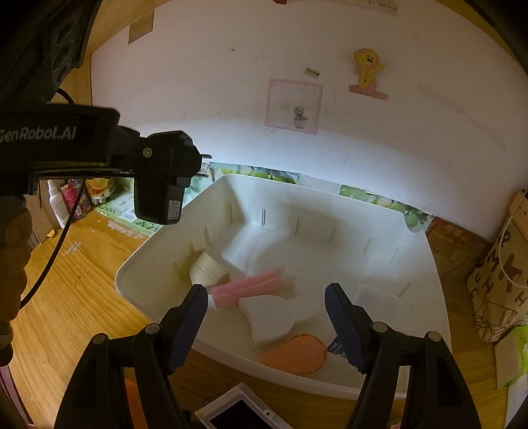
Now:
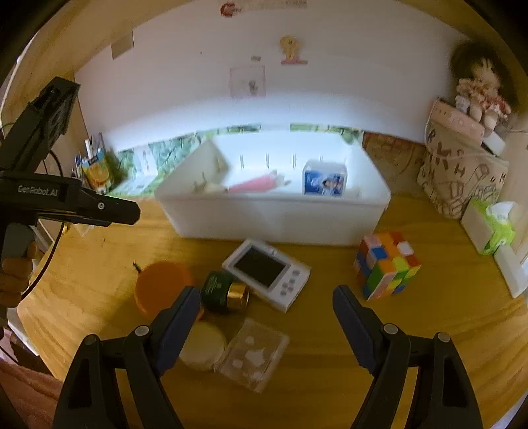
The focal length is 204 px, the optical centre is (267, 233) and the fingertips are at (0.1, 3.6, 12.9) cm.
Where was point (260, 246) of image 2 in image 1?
[251, 402]
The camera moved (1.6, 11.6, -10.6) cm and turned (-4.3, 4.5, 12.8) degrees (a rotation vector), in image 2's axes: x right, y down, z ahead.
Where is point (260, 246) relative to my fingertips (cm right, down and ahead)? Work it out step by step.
Match in image 1: (251, 402)
Lens distortion: too large to triangulate
Depth ~ 24.3 cm
Right of the camera = (x - centre x) * depth / focal length = (260 - 267) * 24.3 / 204 = -0.8 cm
Down from the camera = (y - centre y) * depth / focal length = (246 - 233) * 24.3 / 204 = 1.5 cm
From the fingertips = (right, down, depth) - fingertips = (-0.8, 1.5, 24.3) - (0.1, 3.6, 12.9) = (-0.9, -2.1, 11.4) cm
Is that point where the fingertips would close? no
